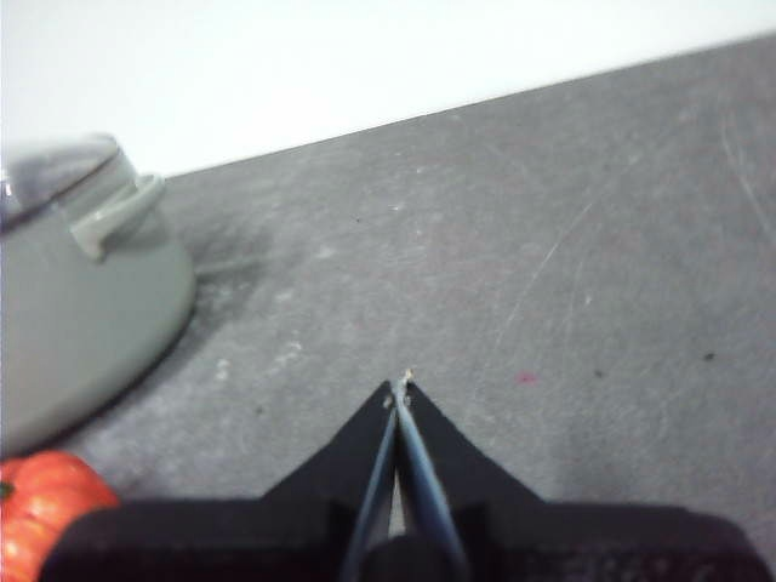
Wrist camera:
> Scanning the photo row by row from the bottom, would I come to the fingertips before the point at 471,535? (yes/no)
No
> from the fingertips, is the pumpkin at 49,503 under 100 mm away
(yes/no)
No
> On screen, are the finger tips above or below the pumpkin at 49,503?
Above
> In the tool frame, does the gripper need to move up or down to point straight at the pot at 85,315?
Down
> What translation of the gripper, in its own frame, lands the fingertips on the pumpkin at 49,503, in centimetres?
Left 15.4 cm; down 10.4 cm; forward 7.7 cm
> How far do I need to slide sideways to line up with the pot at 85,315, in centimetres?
Left 19.0 cm
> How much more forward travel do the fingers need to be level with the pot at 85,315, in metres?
0.192 m
